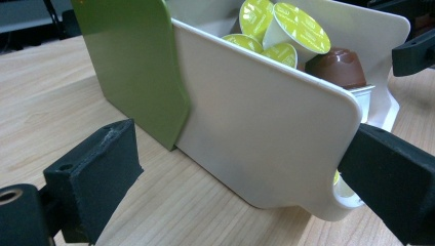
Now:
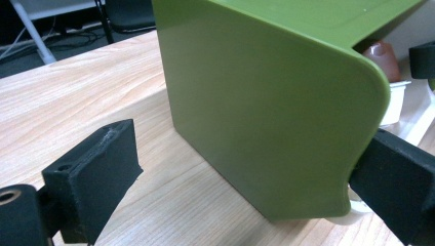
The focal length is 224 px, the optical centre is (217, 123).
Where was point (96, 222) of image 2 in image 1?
on the gripper
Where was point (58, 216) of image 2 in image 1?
on the gripper
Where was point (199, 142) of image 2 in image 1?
[119, 101]
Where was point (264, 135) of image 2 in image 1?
[141, 69]
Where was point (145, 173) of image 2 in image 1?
[74, 128]
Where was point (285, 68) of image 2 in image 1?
[132, 11]
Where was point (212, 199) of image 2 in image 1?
hidden
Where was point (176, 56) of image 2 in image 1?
[88, 27]
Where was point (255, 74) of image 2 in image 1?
[124, 22]
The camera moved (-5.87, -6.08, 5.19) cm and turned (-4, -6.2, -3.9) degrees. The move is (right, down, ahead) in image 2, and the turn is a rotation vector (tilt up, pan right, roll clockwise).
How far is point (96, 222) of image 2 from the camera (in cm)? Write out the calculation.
Match in image 1: it moves with the camera, so can't triangulate
Depth ≈ 6.8 cm
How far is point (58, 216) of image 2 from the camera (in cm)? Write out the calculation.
Match in image 1: it moves with the camera, so can't triangulate
Depth ≈ 6.0 cm
